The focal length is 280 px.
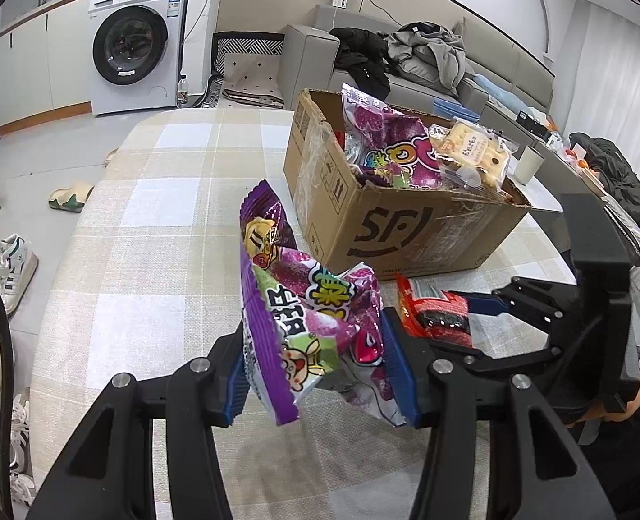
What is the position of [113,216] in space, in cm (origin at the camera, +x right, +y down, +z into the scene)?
(-24.1, -4.6, 25.6)

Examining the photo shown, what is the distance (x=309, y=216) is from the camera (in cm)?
27.0

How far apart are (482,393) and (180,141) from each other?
0.473 m

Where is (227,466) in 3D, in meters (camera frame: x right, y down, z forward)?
(-0.063, 0.145, 0.147)

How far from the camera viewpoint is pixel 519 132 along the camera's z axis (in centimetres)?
132.8

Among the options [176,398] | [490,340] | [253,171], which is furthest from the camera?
[253,171]

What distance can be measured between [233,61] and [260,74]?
0.974 feet

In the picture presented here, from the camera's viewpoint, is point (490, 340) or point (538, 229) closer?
point (490, 340)

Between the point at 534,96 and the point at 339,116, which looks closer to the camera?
the point at 339,116

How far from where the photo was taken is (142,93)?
1.390m

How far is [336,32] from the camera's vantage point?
137.5 cm

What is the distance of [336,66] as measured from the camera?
1.451 m

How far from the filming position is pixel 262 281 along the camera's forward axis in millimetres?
101

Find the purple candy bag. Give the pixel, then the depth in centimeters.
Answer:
(302,318), 9.9 centimeters

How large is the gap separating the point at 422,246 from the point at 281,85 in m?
2.242

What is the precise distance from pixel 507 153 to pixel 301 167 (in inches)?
8.60

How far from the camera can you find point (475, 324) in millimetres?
277

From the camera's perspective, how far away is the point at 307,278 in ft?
0.373
